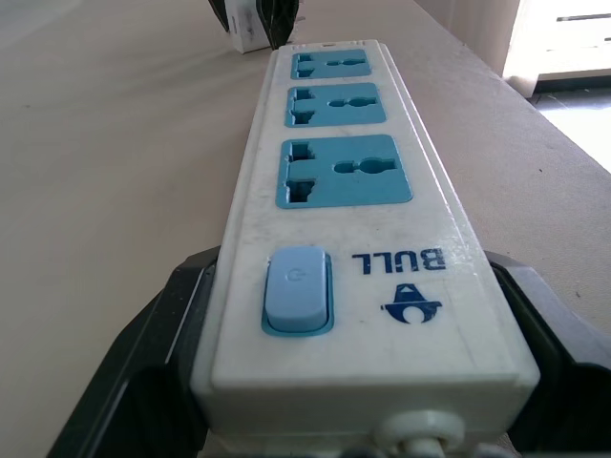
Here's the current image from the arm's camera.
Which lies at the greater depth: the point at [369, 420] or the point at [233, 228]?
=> The point at [233, 228] is more distant.
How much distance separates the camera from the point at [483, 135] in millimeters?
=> 171 mm from the camera.
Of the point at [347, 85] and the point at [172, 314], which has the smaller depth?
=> The point at [172, 314].
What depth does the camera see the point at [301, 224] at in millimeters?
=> The camera is 80 mm from the point at [301, 224].
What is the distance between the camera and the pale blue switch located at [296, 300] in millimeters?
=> Roughly 63 mm.
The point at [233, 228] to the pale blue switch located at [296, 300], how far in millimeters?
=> I'd say 28 mm.
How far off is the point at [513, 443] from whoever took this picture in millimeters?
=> Somewhere near 66 mm.
